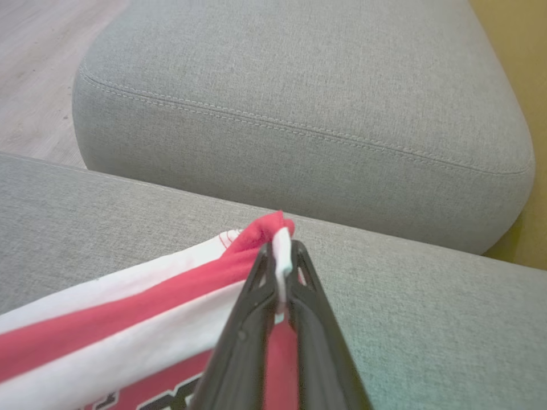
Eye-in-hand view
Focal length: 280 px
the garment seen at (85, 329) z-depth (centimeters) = 11.0
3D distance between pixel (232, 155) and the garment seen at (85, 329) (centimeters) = 22.6
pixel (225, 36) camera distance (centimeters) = 31.7
